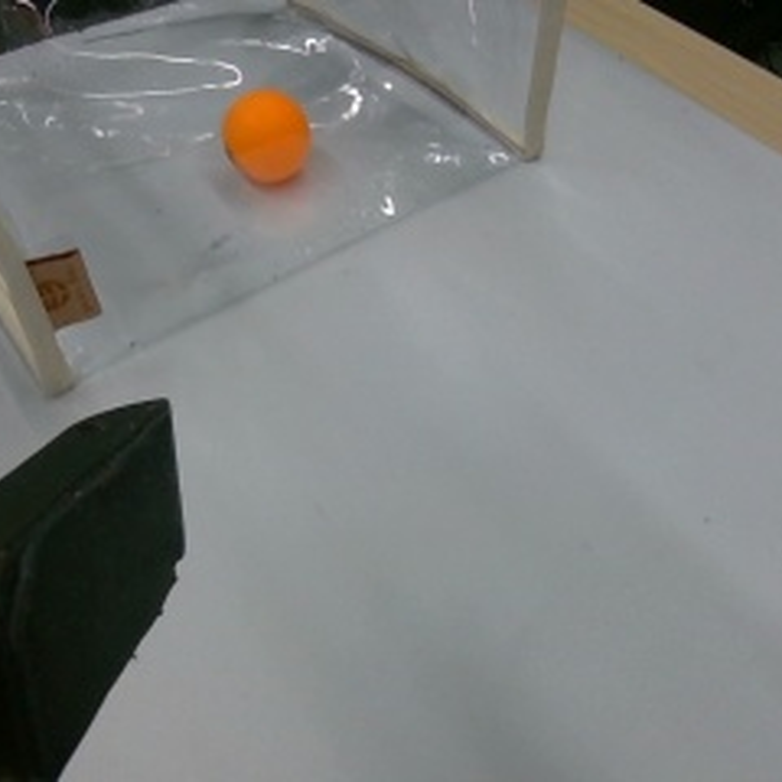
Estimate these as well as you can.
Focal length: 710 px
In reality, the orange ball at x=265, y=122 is 0.039 meters wide.
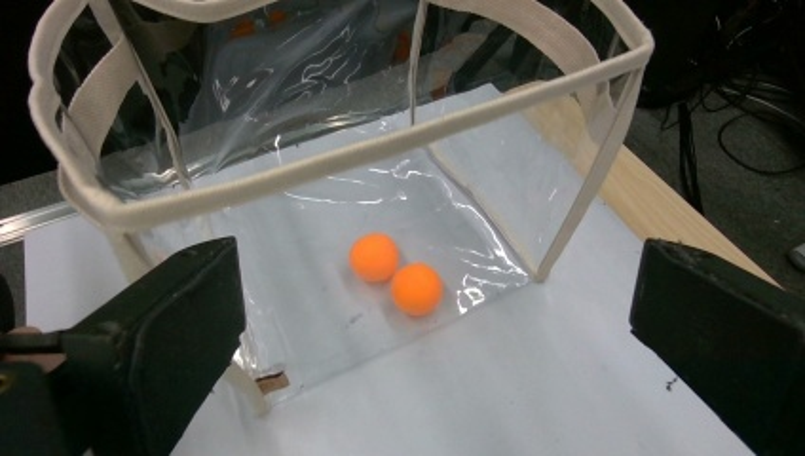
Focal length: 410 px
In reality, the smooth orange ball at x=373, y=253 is 0.040 meters wide.
